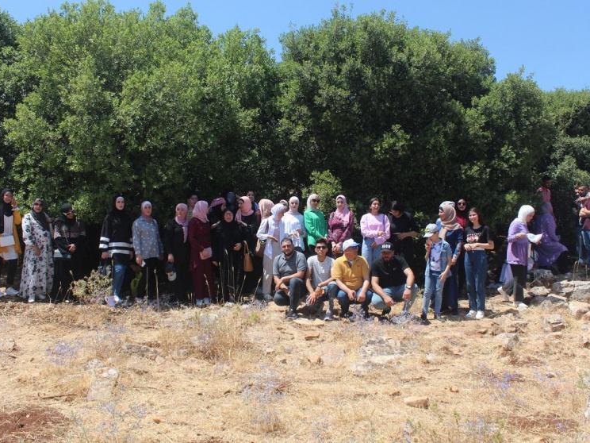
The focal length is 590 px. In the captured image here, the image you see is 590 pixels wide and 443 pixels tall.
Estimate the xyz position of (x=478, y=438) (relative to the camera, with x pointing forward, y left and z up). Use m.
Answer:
(4.36, -1.36, -1.61)

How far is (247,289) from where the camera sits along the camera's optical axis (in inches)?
402

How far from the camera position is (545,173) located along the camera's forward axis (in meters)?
13.1

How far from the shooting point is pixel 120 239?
9024 mm

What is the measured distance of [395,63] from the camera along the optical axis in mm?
10961

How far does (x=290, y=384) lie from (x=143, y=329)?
110 inches

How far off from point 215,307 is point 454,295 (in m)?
3.64

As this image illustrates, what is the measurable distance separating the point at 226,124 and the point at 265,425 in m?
6.89

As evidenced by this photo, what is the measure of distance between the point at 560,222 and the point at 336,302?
22.3 feet

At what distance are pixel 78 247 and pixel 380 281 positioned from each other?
4787 millimetres

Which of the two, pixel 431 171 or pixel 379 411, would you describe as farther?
pixel 431 171

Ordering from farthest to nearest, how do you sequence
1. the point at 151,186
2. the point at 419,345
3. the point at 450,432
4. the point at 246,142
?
the point at 246,142
the point at 151,186
the point at 419,345
the point at 450,432

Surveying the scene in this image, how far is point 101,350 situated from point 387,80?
7104mm

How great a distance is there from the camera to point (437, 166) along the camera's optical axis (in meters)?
11.0

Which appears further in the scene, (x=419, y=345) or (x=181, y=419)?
(x=419, y=345)

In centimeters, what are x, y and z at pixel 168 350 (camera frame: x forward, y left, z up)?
(680, 146, -148)

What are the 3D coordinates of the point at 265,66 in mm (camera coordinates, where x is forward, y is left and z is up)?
(12264, 617, 3223)

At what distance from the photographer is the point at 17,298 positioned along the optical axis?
30.3 ft

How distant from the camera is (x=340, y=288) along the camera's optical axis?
833cm

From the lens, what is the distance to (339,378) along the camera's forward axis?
609cm

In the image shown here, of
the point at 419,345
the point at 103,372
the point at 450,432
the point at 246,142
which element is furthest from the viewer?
the point at 246,142

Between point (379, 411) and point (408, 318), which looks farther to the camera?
point (408, 318)

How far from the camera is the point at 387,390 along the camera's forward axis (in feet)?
18.3
